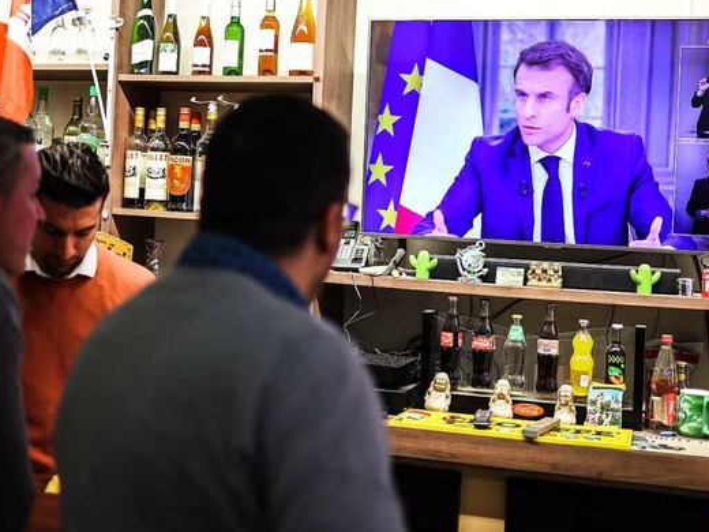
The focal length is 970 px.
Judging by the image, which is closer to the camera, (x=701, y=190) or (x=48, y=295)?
(x=48, y=295)

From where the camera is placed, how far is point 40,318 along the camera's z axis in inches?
81.5

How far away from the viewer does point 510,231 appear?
10.5 feet

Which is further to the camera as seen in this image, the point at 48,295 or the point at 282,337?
the point at 48,295

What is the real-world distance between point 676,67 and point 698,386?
106cm

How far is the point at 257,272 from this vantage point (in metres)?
0.91

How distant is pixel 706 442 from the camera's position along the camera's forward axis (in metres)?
2.83

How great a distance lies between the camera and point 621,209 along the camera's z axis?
3121mm

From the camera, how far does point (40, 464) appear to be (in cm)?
197

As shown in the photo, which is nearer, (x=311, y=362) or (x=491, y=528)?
(x=311, y=362)

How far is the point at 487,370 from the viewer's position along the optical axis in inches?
125

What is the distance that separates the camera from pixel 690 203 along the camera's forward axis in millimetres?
3063

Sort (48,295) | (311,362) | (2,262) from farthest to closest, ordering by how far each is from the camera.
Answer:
(48,295) > (2,262) > (311,362)

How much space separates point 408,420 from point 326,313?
25.4 inches

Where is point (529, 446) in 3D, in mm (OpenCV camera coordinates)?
(489, 504, 2708)

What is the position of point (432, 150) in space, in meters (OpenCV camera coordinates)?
(0.27, -0.39, 3.30)

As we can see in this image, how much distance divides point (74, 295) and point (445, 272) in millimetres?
1433

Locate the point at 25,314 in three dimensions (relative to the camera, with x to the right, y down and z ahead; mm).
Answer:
(-705, 104, 2075)

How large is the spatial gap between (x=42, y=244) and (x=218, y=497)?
1.31 metres

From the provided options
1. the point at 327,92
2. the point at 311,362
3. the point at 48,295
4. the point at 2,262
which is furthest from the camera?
the point at 327,92

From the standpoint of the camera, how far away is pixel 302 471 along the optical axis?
79cm

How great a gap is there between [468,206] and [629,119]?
0.59 meters

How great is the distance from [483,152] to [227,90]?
1.01 meters
